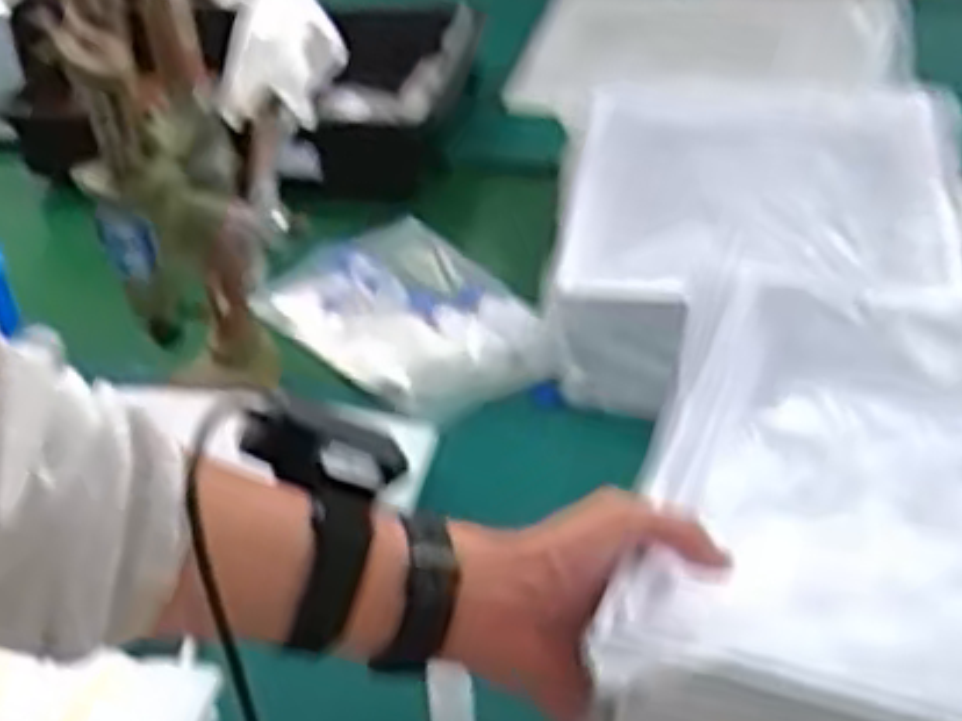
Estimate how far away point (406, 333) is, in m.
1.137
